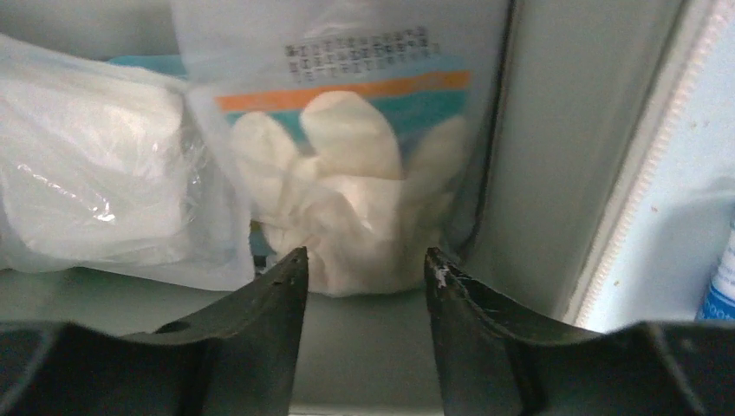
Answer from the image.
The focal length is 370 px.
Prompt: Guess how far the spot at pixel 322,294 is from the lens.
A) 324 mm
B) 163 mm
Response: B

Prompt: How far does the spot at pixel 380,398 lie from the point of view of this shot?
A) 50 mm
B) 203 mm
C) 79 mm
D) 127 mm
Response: D

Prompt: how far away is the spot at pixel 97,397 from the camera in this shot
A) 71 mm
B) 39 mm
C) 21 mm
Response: B

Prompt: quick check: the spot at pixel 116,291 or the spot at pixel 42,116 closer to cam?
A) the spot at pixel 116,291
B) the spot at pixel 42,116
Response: B

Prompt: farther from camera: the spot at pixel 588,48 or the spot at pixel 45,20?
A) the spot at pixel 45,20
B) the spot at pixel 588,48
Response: A

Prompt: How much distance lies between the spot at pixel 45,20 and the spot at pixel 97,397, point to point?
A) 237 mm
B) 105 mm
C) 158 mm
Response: C

